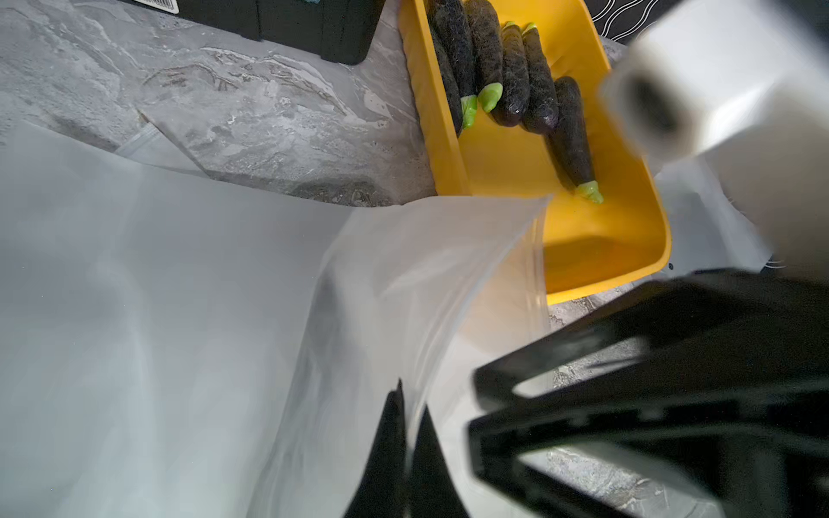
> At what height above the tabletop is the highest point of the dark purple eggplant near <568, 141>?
Its top is 41 mm up.
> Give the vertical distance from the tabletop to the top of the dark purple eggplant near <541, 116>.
It reaches 42 mm.
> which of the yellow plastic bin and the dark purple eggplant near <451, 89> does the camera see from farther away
Looks like the yellow plastic bin.
